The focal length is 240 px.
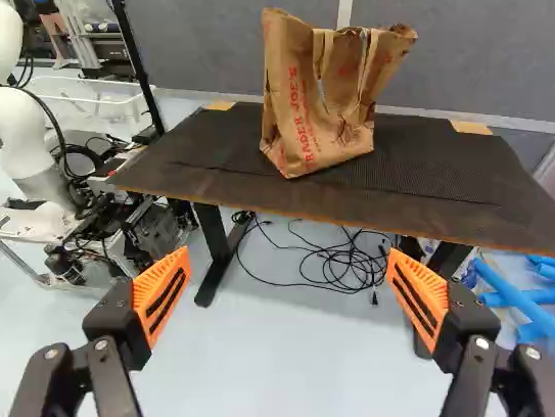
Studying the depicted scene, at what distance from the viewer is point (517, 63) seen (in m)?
0.775

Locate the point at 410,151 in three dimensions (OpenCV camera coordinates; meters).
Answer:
(0.413, -0.176, 0.732)

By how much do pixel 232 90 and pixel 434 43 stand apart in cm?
79.6

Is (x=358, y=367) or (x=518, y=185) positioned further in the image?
(x=358, y=367)

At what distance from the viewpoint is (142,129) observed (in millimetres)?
990

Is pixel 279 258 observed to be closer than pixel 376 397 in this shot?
No

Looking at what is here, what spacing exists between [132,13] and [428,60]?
1181 mm

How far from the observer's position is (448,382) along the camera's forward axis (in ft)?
2.707

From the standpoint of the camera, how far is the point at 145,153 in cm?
75.0

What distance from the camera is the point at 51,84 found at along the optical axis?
995 millimetres

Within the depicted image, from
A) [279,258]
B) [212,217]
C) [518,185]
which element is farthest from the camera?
[279,258]

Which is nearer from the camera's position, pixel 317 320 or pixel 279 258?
pixel 317 320

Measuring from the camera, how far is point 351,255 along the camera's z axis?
1239 mm

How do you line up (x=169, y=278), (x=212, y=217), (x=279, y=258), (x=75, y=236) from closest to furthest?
(x=169, y=278) → (x=75, y=236) → (x=212, y=217) → (x=279, y=258)

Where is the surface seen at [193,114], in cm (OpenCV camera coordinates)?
(-32.4, -36.5, 96.0)

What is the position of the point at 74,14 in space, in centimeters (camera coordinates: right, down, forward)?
(-242.0, -230.6, 287.7)

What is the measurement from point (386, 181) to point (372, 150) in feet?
0.507

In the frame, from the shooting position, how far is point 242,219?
1414mm

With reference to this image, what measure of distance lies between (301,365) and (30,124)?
1.121m

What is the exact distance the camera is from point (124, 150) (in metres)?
1.021

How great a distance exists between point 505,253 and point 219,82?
64.72 inches

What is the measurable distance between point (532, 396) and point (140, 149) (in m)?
1.181

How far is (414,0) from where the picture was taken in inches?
29.59
